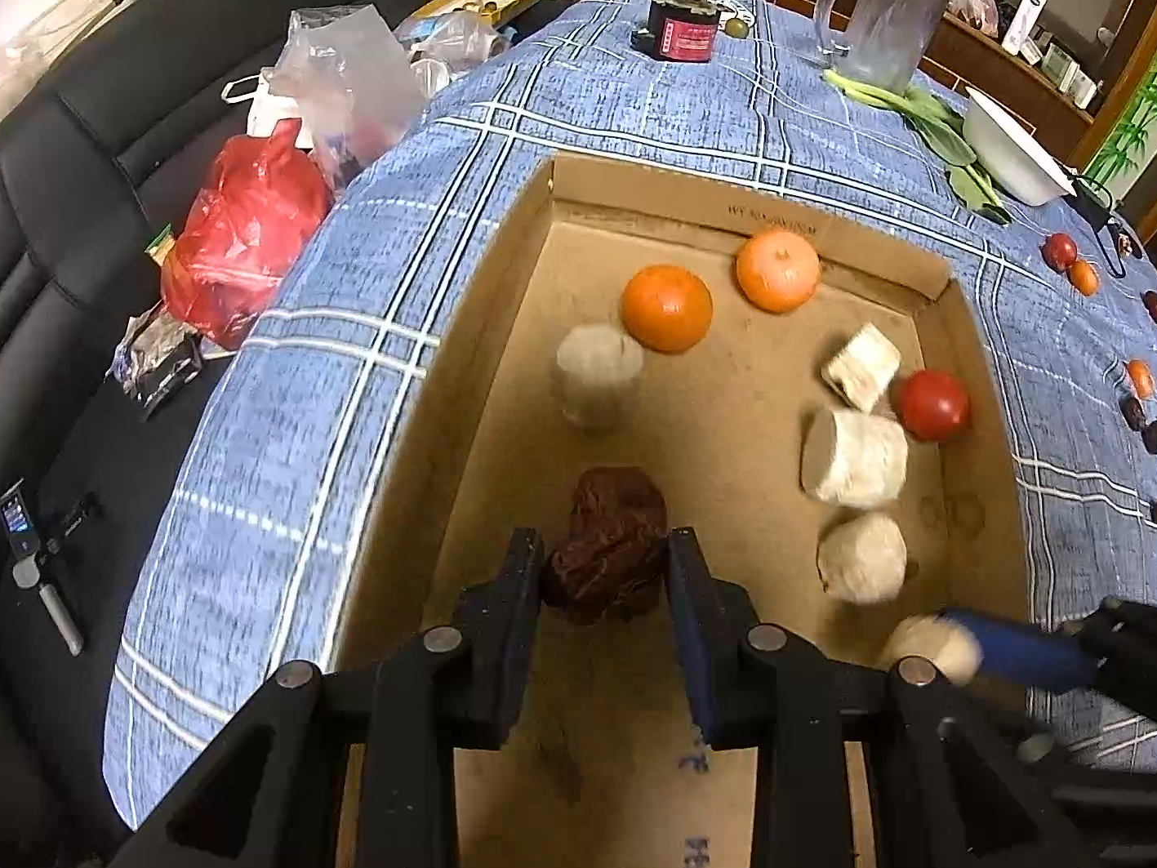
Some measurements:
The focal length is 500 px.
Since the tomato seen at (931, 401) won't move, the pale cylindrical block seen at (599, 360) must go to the right in the image to meet it.
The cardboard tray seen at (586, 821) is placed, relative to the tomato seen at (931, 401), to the left in this shot.
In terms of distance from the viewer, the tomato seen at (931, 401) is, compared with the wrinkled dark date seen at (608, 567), farther.
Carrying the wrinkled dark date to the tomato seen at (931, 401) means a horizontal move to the right in the frame.
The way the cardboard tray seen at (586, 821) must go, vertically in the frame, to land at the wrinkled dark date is up.
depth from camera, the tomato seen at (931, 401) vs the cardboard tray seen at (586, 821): farther
